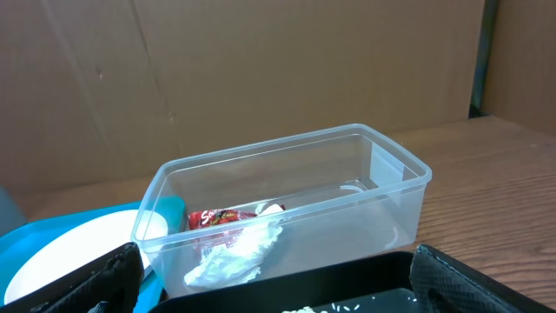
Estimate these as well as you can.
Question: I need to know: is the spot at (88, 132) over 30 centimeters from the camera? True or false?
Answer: true

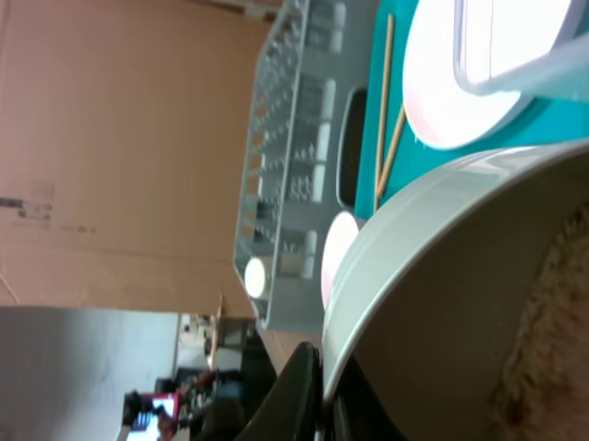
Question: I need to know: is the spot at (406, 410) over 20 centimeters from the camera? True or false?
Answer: false

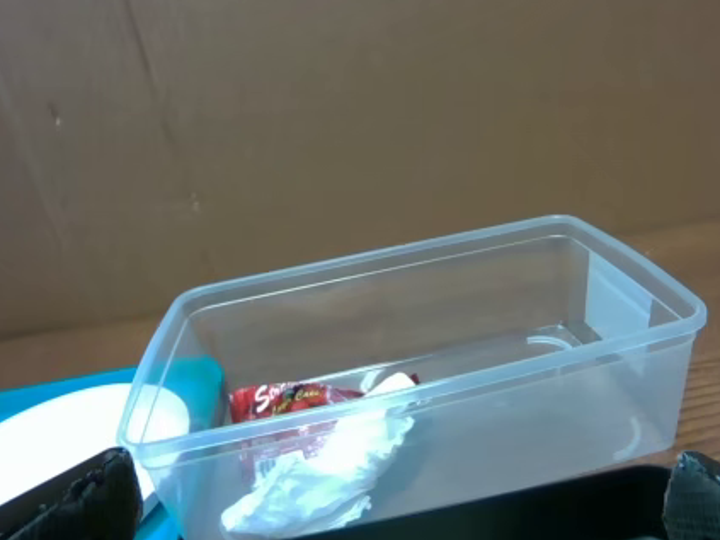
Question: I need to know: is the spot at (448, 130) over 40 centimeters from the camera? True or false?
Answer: true

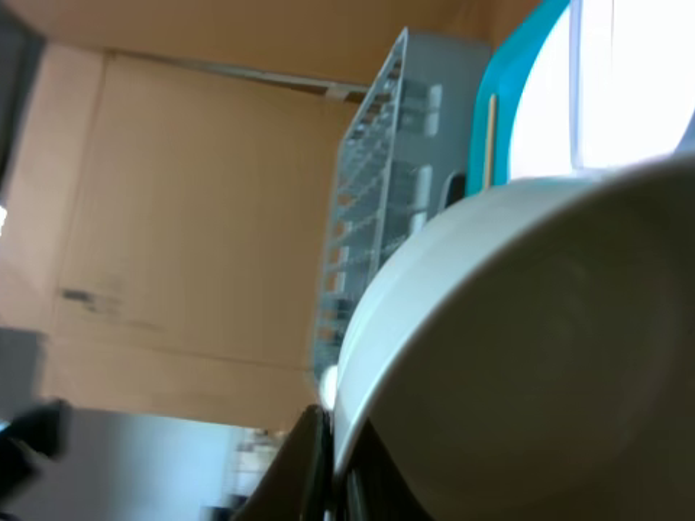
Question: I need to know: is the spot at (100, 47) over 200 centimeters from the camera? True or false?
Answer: false

